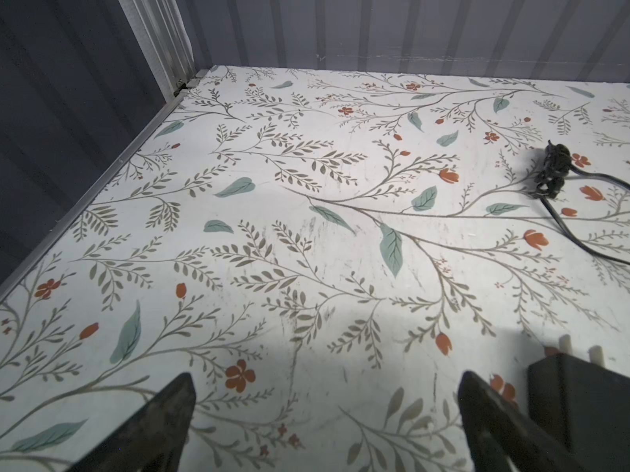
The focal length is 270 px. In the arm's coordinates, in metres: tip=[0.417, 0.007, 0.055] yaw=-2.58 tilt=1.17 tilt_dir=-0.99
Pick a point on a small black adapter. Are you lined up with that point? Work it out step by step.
Small black adapter: at (597, 410)
Spot straight below the gripper: (327, 411)
Gap right in the picture: about 0.106 m
Gap up in the picture: about -0.005 m
Picture right, in the arm's axes = (cos(yaw), sin(yaw)) = (cos(-2.58), sin(-2.58)) = (-0.846, -0.533)
Picture up, in the arm's axes = (-sin(yaw), cos(yaw)) = (0.533, -0.846)
Move = gap right * picture right + gap up * picture up = 0.106 * (-0.846, -0.533) + (-0.005) * (0.533, -0.846) = (-0.092, -0.052) m
Goal = tip + move = (0.417, 0.007) + (-0.092, -0.052) = (0.325, -0.045) m
Length of the move = sqrt((-0.092)^2 + (-0.052)^2) = 0.106 m
Lined up (within 0.02 m)? 0.106 >= 0.02, so no
